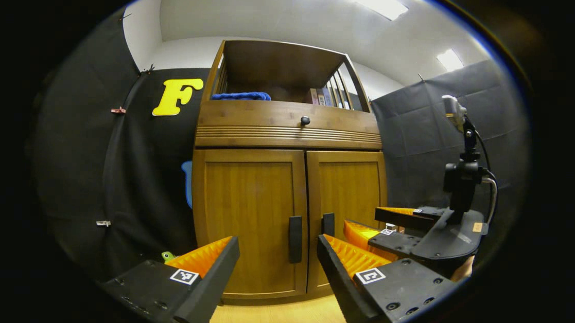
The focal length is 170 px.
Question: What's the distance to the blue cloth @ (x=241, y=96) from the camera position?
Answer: 0.451 m

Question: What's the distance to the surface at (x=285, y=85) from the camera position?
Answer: 0.862 m

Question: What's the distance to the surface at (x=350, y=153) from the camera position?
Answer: 0.449 m

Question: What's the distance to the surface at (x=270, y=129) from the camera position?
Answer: 0.406 m

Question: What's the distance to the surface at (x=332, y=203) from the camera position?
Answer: 0.411 m

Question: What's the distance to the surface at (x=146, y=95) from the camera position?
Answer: 0.642 m

